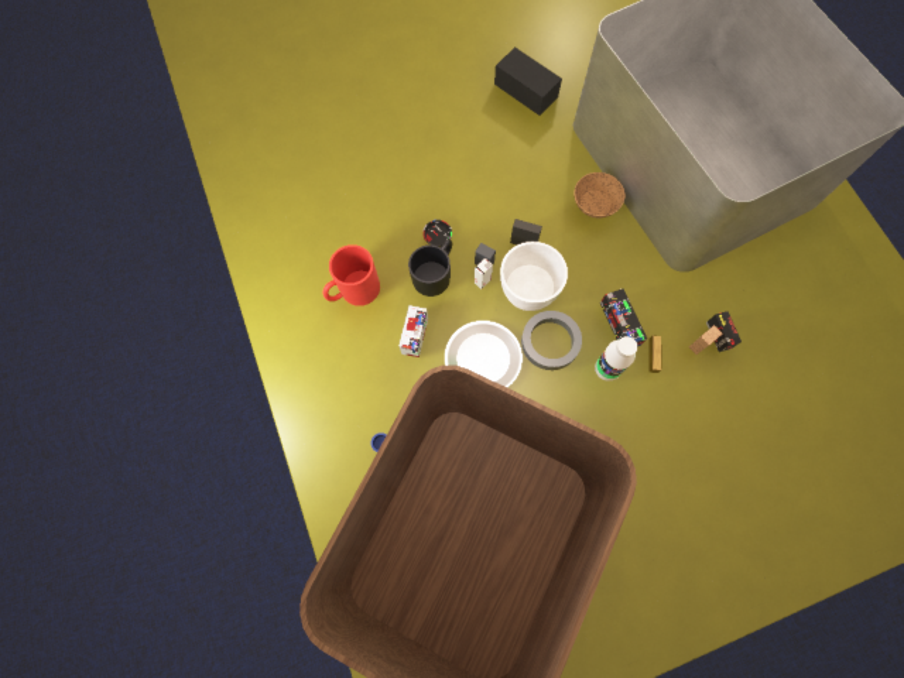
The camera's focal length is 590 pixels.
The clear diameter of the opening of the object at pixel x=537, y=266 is 4.2 in.
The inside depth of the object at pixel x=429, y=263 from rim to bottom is 2.4 in.
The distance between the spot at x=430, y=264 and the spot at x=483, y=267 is 4.8 in.
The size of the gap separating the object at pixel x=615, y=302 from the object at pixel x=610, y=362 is 0.7 in.
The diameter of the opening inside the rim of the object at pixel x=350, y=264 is 2.7 in.
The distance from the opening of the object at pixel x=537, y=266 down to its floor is 2.6 in.
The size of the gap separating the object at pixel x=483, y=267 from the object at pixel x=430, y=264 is 1.7 in.
